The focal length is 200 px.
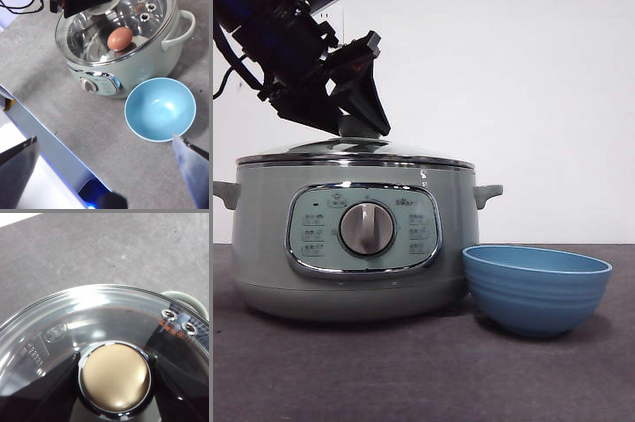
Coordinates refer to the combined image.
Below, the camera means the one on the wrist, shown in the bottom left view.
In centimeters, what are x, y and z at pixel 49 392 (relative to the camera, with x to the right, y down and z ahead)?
(-2.2, 3.1, 8.2)

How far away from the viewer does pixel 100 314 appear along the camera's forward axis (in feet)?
0.714

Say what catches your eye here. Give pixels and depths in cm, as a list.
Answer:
- knob (116, 377): 10.2 cm

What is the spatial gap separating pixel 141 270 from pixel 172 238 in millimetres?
153

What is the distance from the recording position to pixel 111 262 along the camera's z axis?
44.7cm

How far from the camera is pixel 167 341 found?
0.204 m

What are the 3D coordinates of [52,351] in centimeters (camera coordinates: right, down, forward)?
(-5.4, 3.6, 21.2)

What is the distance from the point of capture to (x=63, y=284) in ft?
1.337

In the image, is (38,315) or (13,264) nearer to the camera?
(38,315)

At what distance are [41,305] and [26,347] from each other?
1.74 inches

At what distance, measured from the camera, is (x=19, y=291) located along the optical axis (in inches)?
15.47

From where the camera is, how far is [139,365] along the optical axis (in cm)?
10.5

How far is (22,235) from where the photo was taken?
0.498m

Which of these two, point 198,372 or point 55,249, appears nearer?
point 198,372

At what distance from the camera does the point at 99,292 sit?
0.219 meters

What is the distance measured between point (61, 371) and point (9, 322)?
11.7cm

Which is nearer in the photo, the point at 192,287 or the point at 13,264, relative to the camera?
the point at 192,287

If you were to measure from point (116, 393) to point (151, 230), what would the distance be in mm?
515
